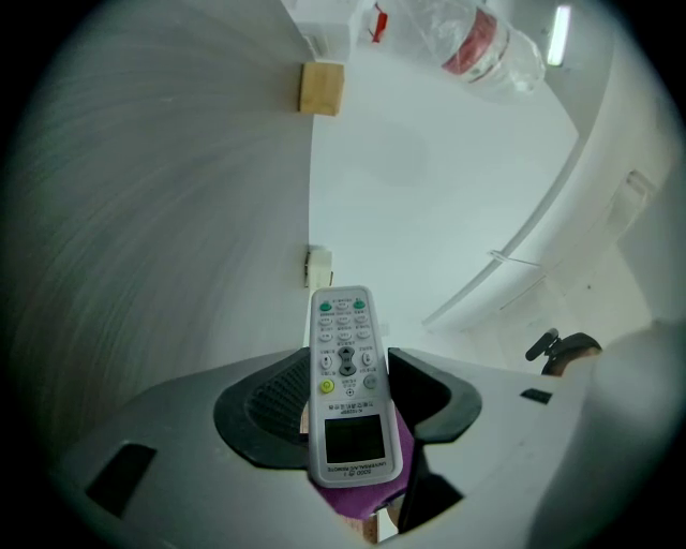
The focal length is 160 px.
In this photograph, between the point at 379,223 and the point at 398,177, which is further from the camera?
the point at 379,223

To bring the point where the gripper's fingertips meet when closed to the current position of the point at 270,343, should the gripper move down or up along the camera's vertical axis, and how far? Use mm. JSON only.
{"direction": "down", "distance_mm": 96}

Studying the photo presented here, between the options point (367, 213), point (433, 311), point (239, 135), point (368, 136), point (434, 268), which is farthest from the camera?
point (433, 311)

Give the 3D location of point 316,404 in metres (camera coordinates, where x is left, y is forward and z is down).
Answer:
(0.017, 0.077, 0.078)

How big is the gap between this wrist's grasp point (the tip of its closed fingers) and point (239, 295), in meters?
0.148

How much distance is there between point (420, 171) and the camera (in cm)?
57.1

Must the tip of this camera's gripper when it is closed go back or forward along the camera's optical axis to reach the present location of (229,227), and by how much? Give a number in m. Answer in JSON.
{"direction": "forward", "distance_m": 0.027}

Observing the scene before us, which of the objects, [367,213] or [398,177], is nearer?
[398,177]

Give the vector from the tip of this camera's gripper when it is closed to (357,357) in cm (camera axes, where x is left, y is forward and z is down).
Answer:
(0.1, -2.0, -0.1)

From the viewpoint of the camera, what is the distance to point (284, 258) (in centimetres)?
37.9

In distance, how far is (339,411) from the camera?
0.246ft

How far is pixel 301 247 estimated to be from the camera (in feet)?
2.086

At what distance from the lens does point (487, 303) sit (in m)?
1.493

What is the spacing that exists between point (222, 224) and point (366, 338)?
0.153 metres

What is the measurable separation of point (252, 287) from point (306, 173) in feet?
1.530

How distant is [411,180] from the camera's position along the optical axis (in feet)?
1.994

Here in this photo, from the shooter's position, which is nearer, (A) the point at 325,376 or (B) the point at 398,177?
(A) the point at 325,376

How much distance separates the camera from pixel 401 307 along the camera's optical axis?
1.506 metres

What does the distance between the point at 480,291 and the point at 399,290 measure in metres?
0.857

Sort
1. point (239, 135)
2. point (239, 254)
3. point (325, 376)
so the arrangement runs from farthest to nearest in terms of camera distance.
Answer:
point (239, 254) > point (239, 135) > point (325, 376)

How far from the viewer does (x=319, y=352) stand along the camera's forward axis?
8.8 cm

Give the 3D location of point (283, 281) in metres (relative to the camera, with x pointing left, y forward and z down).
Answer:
(0.155, 0.386, 0.027)

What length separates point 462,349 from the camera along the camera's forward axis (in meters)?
2.001

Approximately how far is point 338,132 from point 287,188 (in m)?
0.358

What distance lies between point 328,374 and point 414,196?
0.775m

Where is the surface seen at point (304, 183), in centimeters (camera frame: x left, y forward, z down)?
(14.1, 50.9, -30.1)

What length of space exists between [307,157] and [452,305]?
5.575 feet
